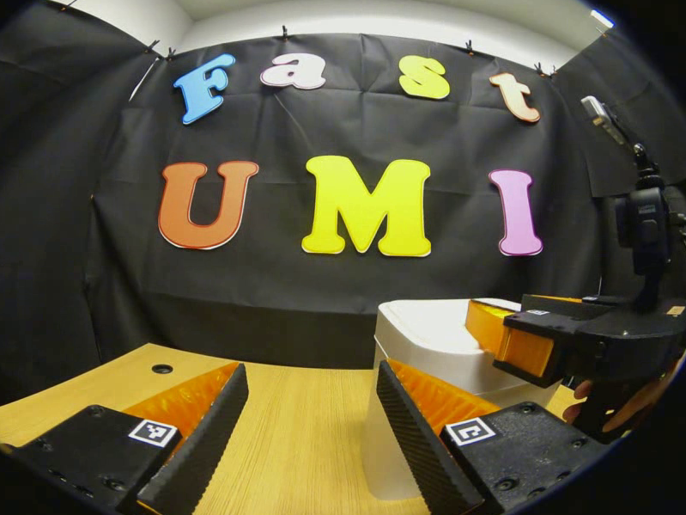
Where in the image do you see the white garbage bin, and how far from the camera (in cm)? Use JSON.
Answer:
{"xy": [433, 348], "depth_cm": 18.1}

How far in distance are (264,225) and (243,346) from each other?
35.0cm

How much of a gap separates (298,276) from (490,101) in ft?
2.982

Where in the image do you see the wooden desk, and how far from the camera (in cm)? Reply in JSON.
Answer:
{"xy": [295, 451], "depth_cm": 30.9}

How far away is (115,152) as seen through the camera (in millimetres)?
566

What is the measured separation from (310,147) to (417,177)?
305 millimetres

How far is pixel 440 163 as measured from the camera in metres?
0.703

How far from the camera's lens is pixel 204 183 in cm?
65.5

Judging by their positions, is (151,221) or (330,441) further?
(151,221)

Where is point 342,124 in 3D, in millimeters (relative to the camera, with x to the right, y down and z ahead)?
(5, -423, 689)

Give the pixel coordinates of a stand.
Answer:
[643,223]

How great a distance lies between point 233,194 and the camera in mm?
660

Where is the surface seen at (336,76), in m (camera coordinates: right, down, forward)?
(-0.003, -0.635, 0.682)

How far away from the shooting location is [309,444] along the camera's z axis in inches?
13.12

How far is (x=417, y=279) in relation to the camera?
699 mm

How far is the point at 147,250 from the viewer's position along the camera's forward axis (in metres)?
0.606

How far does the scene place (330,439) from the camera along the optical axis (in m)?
0.351

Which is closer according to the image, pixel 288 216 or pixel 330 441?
pixel 330 441

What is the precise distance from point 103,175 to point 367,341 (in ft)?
3.067

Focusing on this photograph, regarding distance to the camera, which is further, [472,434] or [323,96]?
[323,96]
